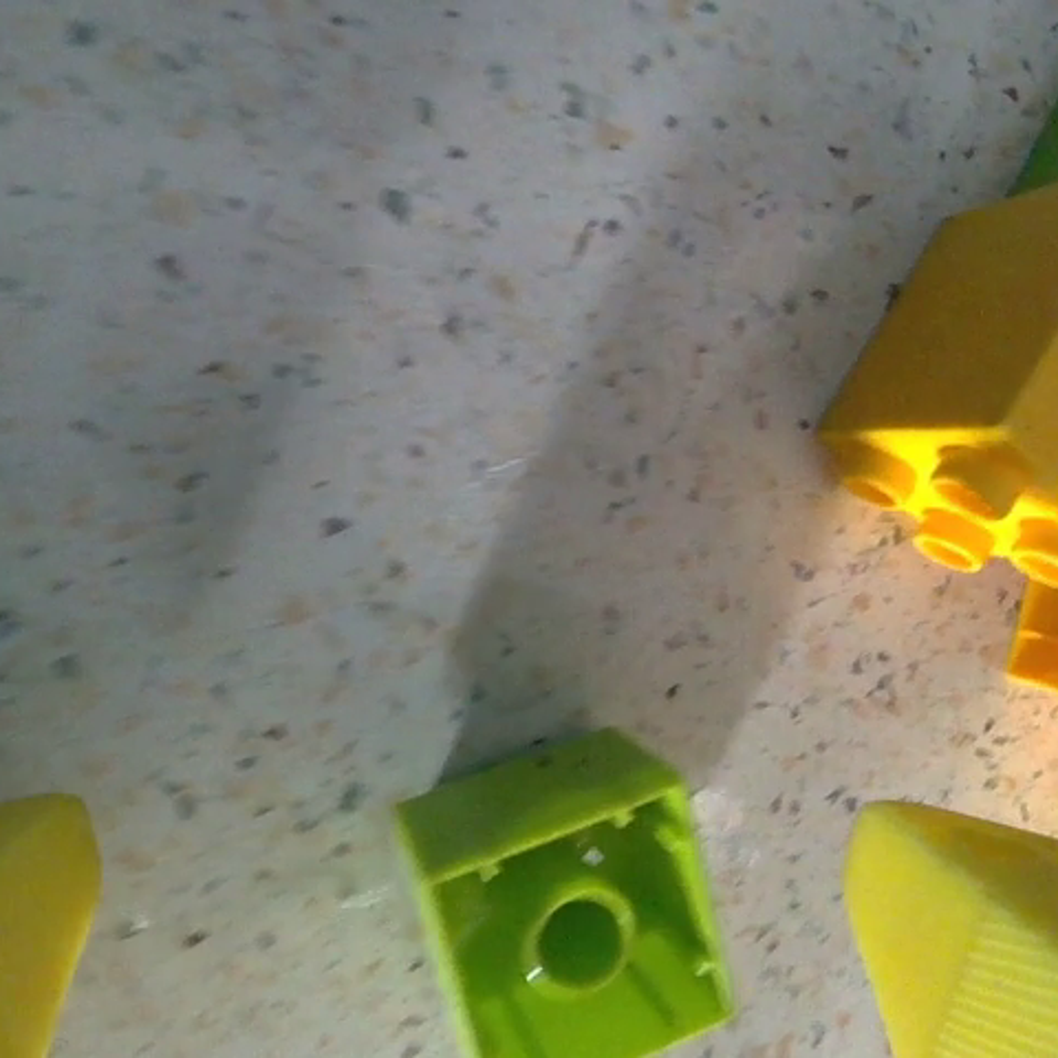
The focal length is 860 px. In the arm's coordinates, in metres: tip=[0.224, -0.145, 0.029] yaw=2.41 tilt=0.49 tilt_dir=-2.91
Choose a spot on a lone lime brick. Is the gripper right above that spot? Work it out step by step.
Lone lime brick: at (567, 929)
Going straight down, the gripper lands at: (465, 839)
Error right in the picture: about 0.013 m
Error up in the picture: about -0.013 m
Picture right, in the arm's axes = (cos(yaw), sin(yaw)) = (cos(2.41), sin(2.41)) = (-0.744, 0.668)
Picture up, in the arm's axes = (-sin(yaw), cos(yaw)) = (-0.668, -0.744)
Move = error right * picture right + error up * picture up = 0.013 * (-0.744, 0.668) + (-0.013) * (-0.668, -0.744) = (-0.001, 0.018) m
Goal = tip + move = (0.224, -0.145) + (-0.001, 0.018) = (0.223, -0.127) m
Distance to move = sqrt((-0.001)^2 + 0.018^2) = 0.018 m
Lined up (within 0.02 m)? 0.018 < 0.02, so yes
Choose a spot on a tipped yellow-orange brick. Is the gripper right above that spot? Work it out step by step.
Tipped yellow-orange brick: at (1030, 419)
Going straight down, the gripper lands at: (465, 839)
Error right in the picture: about 0.061 m
Error up in the picture: about 0.046 m
Picture right, in the arm's axes = (cos(yaw), sin(yaw)) = (cos(2.41), sin(2.41)) = (-0.744, 0.668)
Picture up, in the arm's axes = (-sin(yaw), cos(yaw)) = (-0.668, -0.744)
Move = error right * picture right + error up * picture up = 0.061 * (-0.744, 0.668) + 0.046 * (-0.668, -0.744) = (-0.076, 0.007) m
Goal = tip + move = (0.224, -0.145) + (-0.076, 0.007) = (0.148, -0.138) m
Distance to move = sqrt((-0.076)^2 + 0.007^2) = 0.076 m
Lined up (within 0.02 m)? 0.076 >= 0.02, so no
